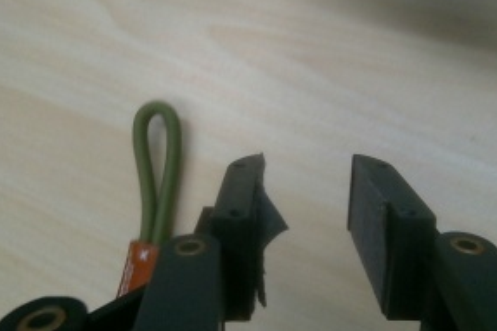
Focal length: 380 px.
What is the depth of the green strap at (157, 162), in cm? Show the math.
Real size ~ 6.9 cm
Edge pixels: (157, 101), (157, 243)
Apparent size = 243 - 101 = 142 px
Distance from the camera = focal length * real size / apparent size = 380 * 6.9 / 142 = 18.5 cm
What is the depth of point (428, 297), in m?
0.073
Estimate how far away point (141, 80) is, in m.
0.203
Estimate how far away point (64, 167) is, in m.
0.202
